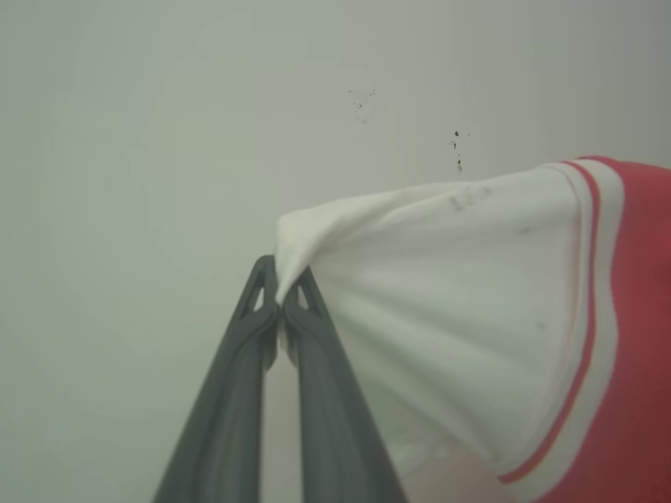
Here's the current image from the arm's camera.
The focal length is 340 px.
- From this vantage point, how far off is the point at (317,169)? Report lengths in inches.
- 17.9 inches
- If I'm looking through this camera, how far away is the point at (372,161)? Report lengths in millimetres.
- 481 millimetres
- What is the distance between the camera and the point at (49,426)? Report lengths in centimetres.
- 26.6 centimetres
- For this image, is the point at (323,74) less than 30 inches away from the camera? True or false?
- True
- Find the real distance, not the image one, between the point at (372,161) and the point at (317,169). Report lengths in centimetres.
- 8.1 centimetres
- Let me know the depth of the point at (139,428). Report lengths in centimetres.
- 27.3 centimetres
